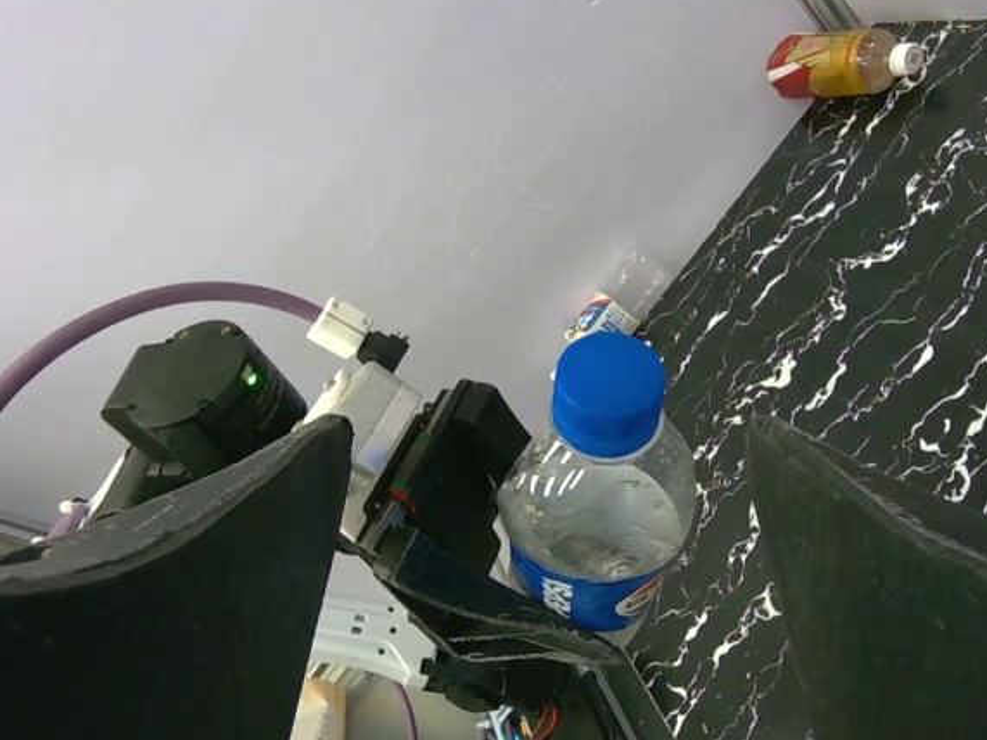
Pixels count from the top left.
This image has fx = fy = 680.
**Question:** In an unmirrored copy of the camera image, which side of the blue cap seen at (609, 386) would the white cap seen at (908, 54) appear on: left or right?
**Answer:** right

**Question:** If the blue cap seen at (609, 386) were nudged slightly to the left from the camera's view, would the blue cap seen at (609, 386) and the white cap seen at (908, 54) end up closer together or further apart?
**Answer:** further apart

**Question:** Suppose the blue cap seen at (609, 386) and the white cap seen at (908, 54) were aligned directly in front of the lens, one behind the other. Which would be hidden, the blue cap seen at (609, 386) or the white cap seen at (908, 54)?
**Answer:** the white cap

